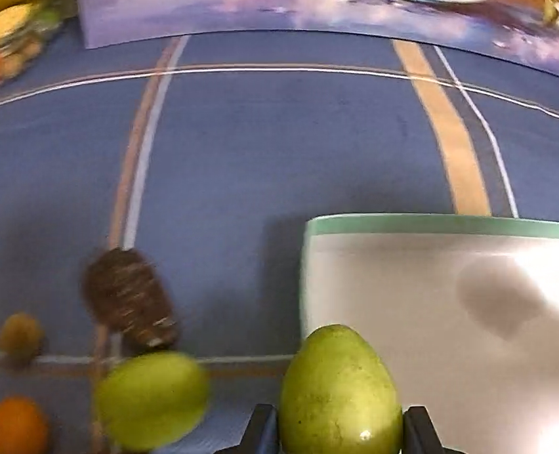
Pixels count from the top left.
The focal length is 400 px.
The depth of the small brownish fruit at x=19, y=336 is 17.0 centimeters.
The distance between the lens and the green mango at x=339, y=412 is 9.2 centimeters.
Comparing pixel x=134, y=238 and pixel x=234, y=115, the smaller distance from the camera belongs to pixel x=134, y=238.
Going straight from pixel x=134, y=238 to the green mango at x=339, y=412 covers 16.5 centimeters.
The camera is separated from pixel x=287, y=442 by 9.7 centimeters.
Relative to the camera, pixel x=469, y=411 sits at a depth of 16.6 centimeters.
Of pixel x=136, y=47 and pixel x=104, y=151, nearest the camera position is pixel x=104, y=151.
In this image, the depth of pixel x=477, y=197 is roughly 24.0 centimeters.
